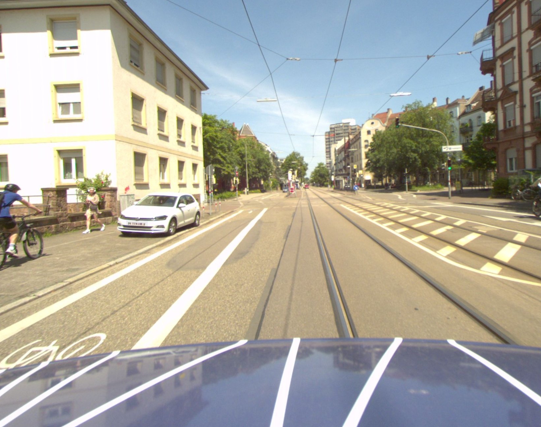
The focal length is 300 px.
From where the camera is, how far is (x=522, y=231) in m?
7.80

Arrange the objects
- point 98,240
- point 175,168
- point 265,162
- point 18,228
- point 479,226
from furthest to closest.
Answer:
point 265,162
point 175,168
point 98,240
point 479,226
point 18,228

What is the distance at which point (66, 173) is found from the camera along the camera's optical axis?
49.3 feet

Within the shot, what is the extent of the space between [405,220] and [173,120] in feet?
52.3

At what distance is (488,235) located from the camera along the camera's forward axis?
7.82m

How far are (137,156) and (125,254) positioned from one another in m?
9.16

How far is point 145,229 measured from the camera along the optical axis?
10.0 metres

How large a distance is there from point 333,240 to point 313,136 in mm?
16900

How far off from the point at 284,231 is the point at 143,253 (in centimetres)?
466

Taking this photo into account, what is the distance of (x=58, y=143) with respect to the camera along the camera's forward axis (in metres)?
14.4

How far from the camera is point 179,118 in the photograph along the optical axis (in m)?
21.0

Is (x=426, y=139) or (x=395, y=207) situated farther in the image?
(x=426, y=139)

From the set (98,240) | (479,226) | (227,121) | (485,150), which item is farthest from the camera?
(227,121)

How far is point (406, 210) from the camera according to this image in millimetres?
14998

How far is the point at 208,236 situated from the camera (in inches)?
437

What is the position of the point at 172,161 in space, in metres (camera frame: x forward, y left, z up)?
(20.08, 6.29, 3.43)

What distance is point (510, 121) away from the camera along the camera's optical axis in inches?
915

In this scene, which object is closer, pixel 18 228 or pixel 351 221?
pixel 18 228

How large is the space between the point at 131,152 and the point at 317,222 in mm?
9957

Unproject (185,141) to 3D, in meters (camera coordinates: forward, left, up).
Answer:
(22.22, 6.07, 5.27)

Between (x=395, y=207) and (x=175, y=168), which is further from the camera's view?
(x=175, y=168)

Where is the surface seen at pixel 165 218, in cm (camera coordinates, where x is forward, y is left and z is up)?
(1045, 344, -13)

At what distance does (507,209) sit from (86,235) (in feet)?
57.3
